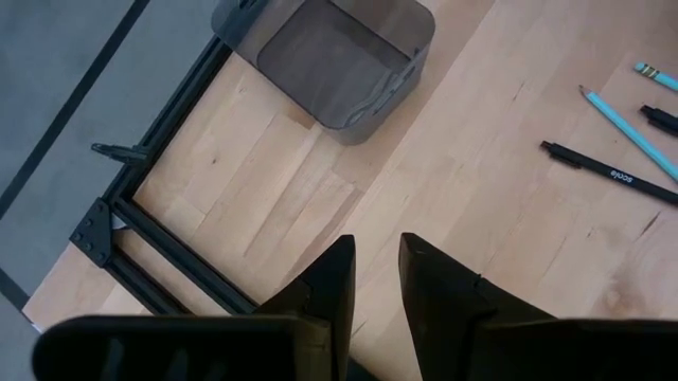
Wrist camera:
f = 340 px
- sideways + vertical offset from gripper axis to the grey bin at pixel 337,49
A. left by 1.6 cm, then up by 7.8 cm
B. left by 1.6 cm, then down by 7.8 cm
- A
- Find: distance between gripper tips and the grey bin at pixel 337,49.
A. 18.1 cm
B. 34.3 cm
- B
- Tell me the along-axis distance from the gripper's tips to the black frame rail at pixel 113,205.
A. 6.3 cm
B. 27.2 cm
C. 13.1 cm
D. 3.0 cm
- B
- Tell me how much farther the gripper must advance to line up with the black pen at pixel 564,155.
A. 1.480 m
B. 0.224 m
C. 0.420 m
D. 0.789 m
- B
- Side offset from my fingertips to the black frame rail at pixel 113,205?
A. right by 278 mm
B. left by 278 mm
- B
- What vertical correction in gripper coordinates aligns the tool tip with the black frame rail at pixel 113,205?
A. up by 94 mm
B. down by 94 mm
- B
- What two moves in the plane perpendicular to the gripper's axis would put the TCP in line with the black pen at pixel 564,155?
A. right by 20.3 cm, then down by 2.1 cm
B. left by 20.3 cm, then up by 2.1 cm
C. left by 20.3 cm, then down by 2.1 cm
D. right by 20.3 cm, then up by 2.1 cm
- A
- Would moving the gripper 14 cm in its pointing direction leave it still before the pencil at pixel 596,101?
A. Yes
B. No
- A
